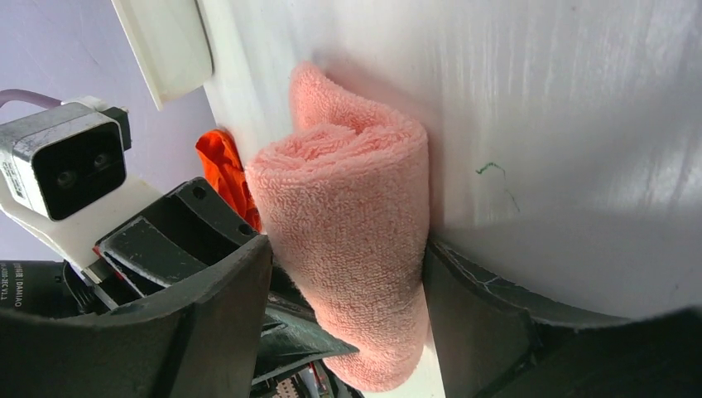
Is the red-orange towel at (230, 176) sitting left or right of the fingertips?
left

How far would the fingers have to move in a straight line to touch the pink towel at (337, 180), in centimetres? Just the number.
4.3

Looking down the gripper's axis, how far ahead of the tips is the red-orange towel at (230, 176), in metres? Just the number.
0.291

